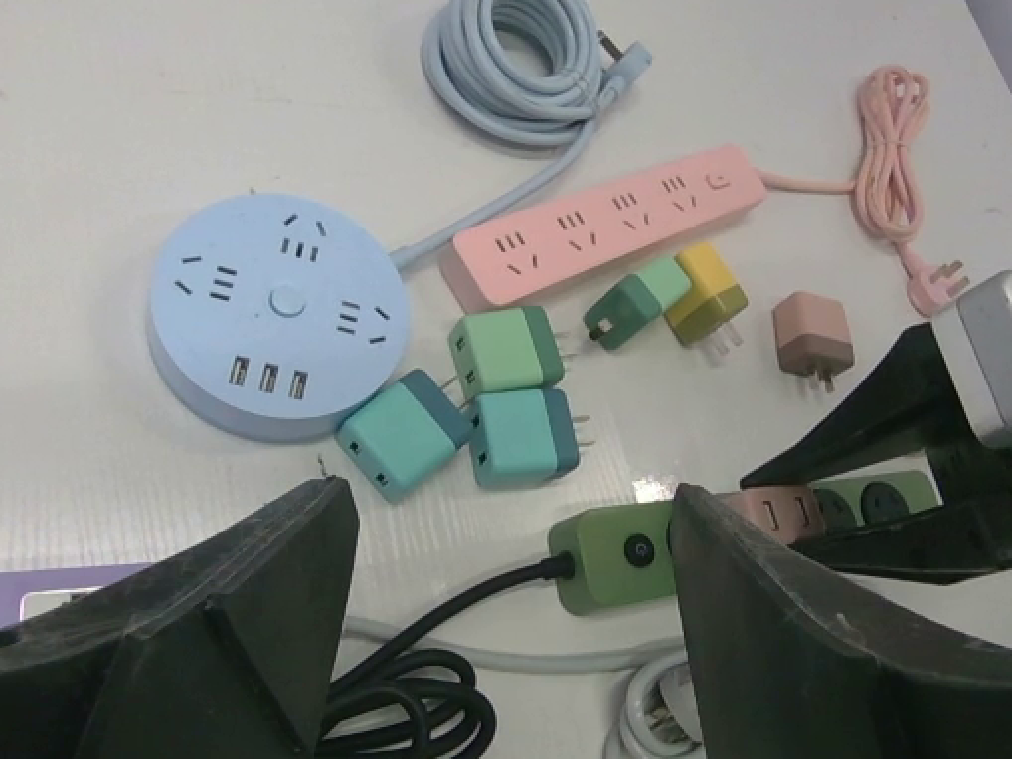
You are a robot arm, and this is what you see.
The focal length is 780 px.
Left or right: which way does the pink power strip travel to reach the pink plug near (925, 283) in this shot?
right

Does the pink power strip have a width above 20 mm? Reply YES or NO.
YES

